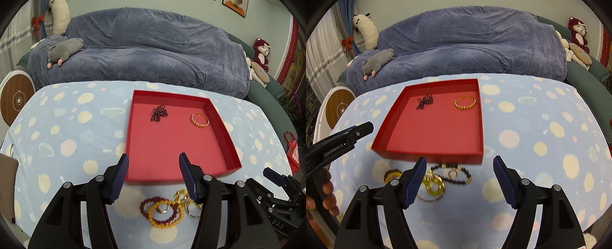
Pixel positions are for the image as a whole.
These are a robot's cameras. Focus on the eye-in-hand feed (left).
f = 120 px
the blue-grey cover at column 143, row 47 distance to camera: 94.0 centimeters
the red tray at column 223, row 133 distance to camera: 26.9 centimeters
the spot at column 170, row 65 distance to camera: 79.0 centimeters
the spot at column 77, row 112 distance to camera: 29.8 centimeters
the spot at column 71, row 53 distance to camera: 72.0 centimeters
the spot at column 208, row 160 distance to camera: 25.1 centimeters
